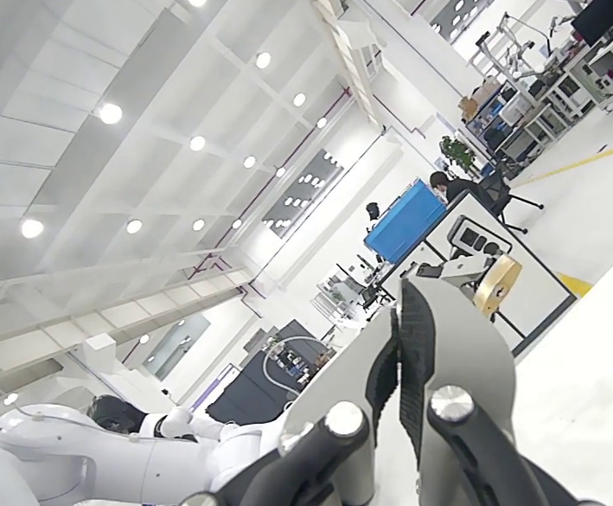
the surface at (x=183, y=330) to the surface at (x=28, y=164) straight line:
3.55 meters
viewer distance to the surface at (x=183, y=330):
6.66 meters
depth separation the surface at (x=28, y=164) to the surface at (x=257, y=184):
3.21 meters
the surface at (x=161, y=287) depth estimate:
6.66 meters
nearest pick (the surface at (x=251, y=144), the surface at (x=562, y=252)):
the surface at (x=562, y=252)
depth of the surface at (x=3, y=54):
3.04 meters
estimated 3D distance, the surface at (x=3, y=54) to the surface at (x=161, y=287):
4.06 meters
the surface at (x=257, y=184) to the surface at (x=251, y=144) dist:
0.96 meters
